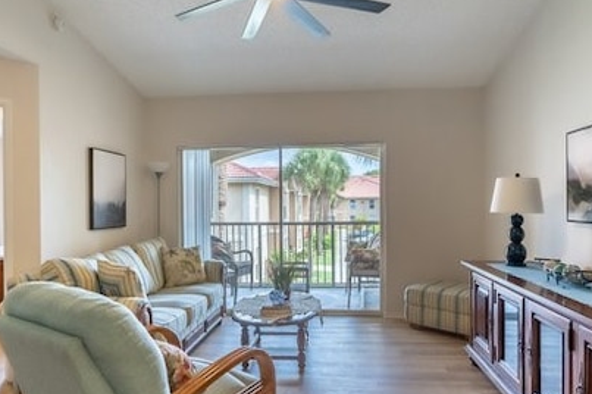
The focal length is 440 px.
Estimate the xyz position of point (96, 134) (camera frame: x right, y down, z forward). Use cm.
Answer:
(-181, -56, 405)

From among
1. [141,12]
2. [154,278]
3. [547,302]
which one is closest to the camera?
[547,302]

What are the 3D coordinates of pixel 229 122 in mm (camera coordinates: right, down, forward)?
(-733, -821, 4952)

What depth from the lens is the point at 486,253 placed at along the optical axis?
14.8 ft

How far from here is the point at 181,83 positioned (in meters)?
4.71

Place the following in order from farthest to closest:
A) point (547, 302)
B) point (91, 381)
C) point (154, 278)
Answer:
point (154, 278)
point (547, 302)
point (91, 381)

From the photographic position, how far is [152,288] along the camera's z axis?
4.06m

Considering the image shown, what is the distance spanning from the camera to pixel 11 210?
318 cm

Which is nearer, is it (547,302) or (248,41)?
(547,302)

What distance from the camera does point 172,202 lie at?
200 inches

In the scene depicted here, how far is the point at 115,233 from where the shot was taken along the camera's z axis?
4.33 m

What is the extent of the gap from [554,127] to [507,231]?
1134mm

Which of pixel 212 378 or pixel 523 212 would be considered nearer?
pixel 212 378

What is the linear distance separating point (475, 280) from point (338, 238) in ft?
7.15

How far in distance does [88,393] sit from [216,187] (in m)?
4.08

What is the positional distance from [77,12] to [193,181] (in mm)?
2190

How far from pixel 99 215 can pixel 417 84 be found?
3381 mm

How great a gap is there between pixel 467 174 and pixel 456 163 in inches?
6.4

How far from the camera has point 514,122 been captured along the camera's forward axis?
3.89 m

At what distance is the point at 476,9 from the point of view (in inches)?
136

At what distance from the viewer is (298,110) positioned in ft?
15.9

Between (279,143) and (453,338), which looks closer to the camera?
(453,338)

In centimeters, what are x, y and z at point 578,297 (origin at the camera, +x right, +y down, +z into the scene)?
(138, 49, 213)
